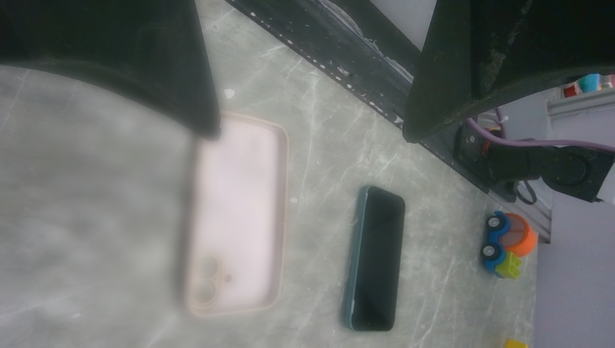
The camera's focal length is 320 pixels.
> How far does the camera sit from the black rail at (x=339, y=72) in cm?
33.0
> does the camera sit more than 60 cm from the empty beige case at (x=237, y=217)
No
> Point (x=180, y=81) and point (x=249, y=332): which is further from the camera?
point (x=249, y=332)
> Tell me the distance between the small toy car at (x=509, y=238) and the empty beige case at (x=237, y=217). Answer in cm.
43.0
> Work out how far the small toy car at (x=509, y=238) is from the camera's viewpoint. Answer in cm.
47.0
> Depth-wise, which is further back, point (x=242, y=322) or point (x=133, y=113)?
point (x=242, y=322)
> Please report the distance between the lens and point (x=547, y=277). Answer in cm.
62.7
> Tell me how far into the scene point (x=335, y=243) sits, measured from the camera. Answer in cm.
30.8
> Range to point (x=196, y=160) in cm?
23.4
